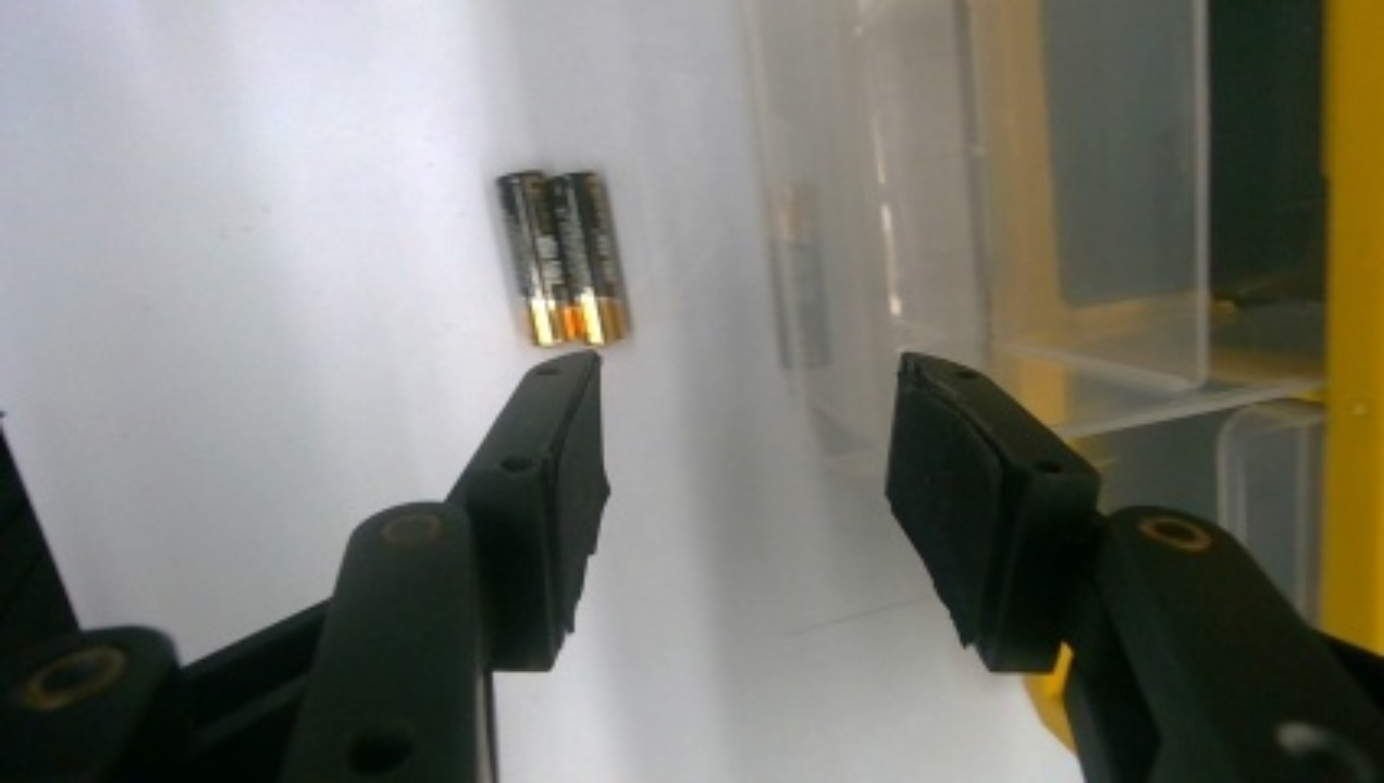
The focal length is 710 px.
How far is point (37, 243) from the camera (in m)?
0.190
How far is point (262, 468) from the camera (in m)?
0.210
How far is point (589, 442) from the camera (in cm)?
9.6
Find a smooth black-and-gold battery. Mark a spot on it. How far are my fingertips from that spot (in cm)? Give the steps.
Where the fingertips would meet: at (746, 432), depth: about 11.2 cm
Smooth black-and-gold battery: at (579, 187), depth: about 19.8 cm
Forward = object depth - fingertip depth = 19.8 - 11.2 = 8.6 cm
Right of the fingertips: about -4.0 cm
Down from the fingertips: about -6.3 cm
Straight-line distance = sqrt(forward^2 + right^2 + down^2) = sqrt(8.6^2 + (-4.0)^2 + (-6.3)^2) = 11.4 cm
